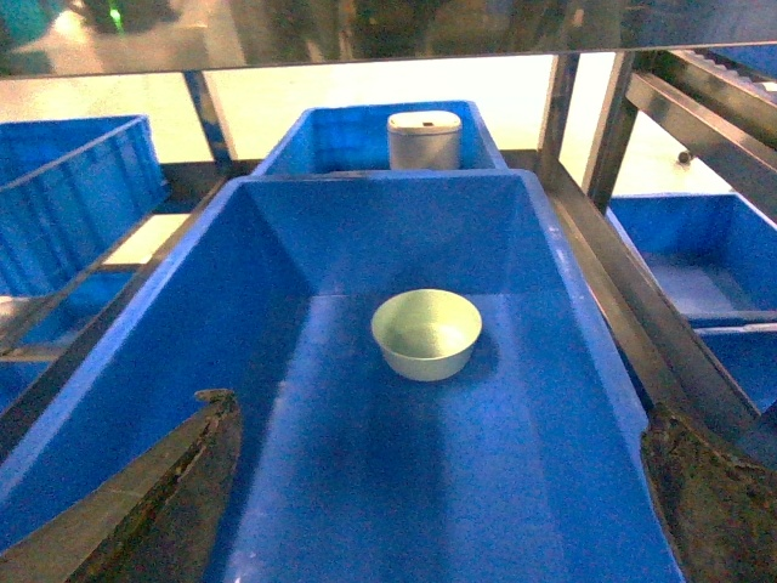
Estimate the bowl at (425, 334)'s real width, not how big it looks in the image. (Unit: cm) Looks like 11.6 cm.
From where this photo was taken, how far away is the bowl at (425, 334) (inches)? Maybe 23.3 in.
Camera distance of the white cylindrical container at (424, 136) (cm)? I'd say 84.6 cm.
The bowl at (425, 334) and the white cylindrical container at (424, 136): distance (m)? Approximately 0.414 m.
